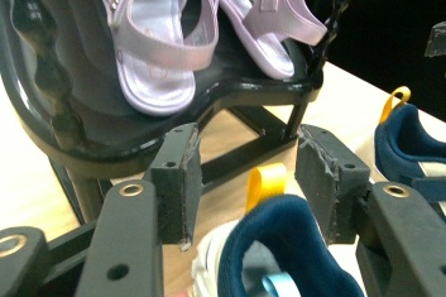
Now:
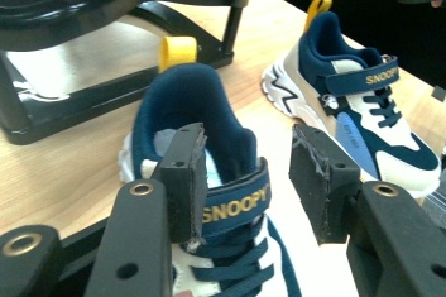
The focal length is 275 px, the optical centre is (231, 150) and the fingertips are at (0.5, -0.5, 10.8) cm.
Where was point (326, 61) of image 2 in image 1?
[412, 161]
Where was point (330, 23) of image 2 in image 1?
[410, 117]
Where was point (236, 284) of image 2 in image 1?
out of view
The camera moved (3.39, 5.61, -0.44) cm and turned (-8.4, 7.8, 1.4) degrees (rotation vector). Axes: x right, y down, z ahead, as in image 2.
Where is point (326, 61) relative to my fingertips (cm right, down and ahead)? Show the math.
Same point in image 1: (412, 161)
Lens distortion: small
With the camera's turn undone = (412, 161) rotated by (8.4, -7.8, -1.4) degrees = (363, 117)
Parallax in y = 117 - 61 = 56 px
Pixels from centre = 117 - 150 = -33 px
Depth = (focal length × move down - pixels from centre × move ahead) / parallax = (275 × 5.61 - (-33) × (-0.44)) / 56 = (1542.75 - 14.52) / 56 = 1528.23 / 56 = 27.3 cm
Right of the camera = (x - centre x) × depth / focal length = (326 - 231) × 27.3 / 275 = 9.4 cm
Down from the camera = (y - centre y) × depth / focal length = (61 - 150) × 27.3 / 275 = -8.8 cm
Offset = (right, down, depth) - fingertips = (9.4, -8.8, 27.3) - (0.5, -0.5, 10.8) = (8.9, -8.3, 16.5) cm
If I closed now, would that point be between the fingertips? no
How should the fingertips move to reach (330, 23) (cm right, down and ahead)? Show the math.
Same point in image 1: (410, 117)
Lens distortion: small
With the camera's turn undone = (410, 117) rotated by (8.4, -7.8, -1.4) degrees = (364, 75)
Parallax in y = 75 - 23 = 52 px
Pixels from centre = 75 - 150 = -75 px
Depth = (focal length × move down - pixels from centre × move ahead) / parallax = (275 × 5.61 - (-75) × (-0.44)) / 52 = (1542.75 - 33) / 52 = 1509.75 / 52 = 29.0 cm
Right of the camera ≈ 10.6 cm
Down from the camera ≈ -13.5 cm
Offset = (right, down, depth) - fingertips = (10.6, -13.5, 29.0) - (0.5, -0.5, 10.8) = (10.1, -13.0, 18.2) cm
If I closed now, would that point be between the fingertips? no
